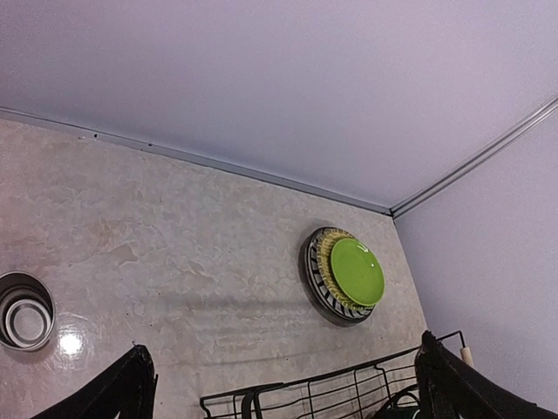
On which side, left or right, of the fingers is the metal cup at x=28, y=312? Left for the metal cup at x=28, y=312.
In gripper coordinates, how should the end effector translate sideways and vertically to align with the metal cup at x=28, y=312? It's 29.8 cm to the left and 13.7 cm down.
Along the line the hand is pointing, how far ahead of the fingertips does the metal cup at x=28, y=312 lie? 12.4 cm more.
